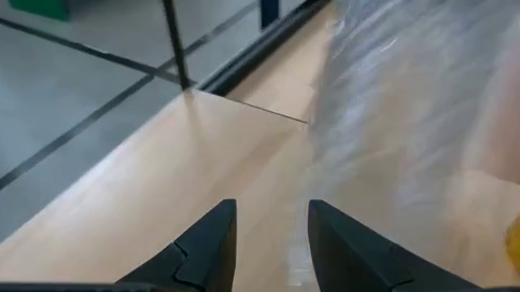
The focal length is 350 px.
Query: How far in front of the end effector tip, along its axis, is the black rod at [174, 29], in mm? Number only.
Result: 196
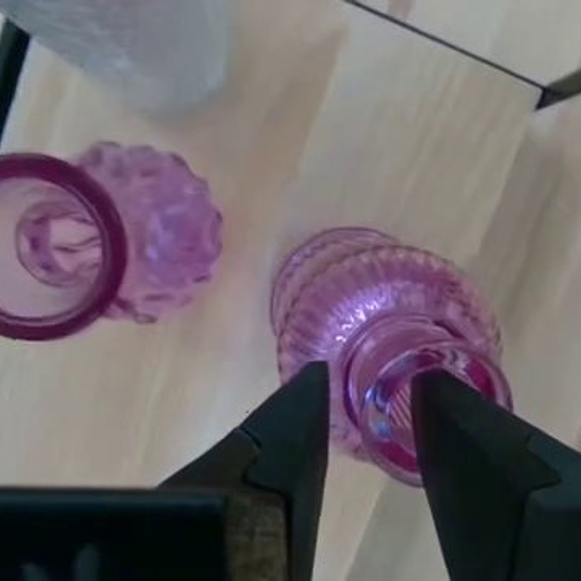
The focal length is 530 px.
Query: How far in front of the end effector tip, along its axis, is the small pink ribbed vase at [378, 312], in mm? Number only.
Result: 15
